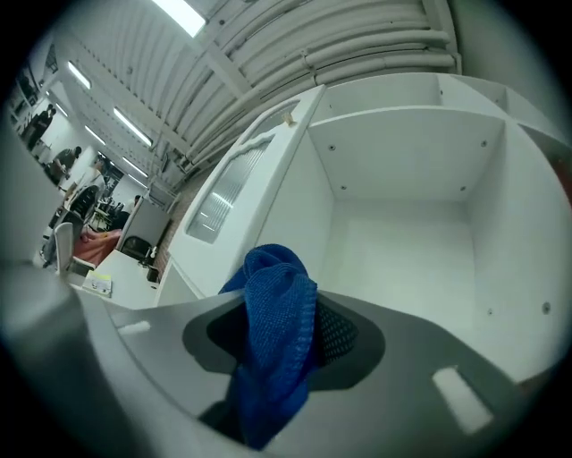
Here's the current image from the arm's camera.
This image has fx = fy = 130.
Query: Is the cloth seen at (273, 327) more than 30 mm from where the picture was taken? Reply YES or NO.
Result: YES
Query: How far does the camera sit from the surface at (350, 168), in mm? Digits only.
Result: 284
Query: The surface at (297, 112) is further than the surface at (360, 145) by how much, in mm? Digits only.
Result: 39
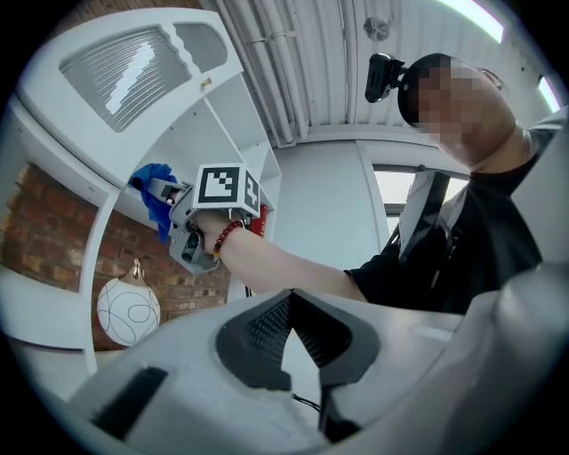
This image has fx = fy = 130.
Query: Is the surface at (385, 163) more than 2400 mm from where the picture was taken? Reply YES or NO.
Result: NO
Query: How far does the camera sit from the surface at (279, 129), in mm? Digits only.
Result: 1298
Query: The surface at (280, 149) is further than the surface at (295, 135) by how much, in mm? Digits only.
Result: 257
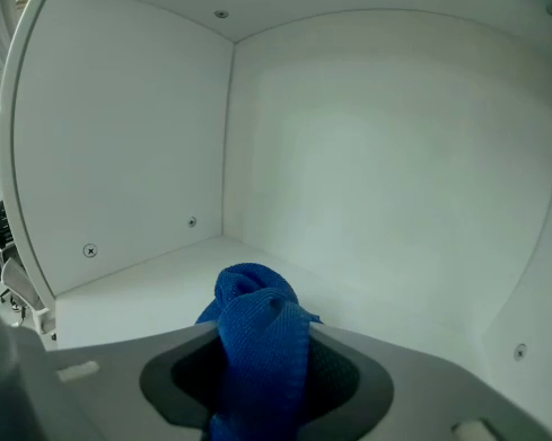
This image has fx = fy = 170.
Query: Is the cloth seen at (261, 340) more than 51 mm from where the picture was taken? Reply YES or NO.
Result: YES
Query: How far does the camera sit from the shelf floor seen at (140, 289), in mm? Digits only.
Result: 139
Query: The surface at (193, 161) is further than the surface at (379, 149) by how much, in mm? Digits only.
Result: 69
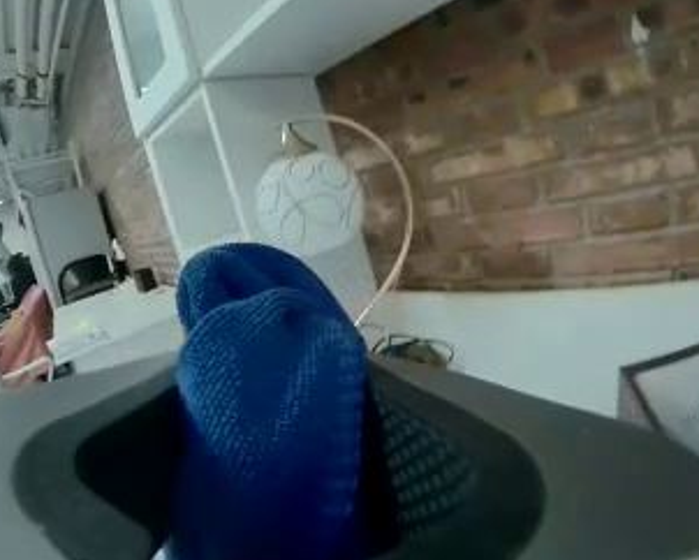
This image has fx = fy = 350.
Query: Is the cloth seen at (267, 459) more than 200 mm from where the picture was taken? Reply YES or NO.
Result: NO
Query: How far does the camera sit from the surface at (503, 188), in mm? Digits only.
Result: 534
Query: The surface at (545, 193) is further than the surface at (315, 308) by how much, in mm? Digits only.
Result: 402
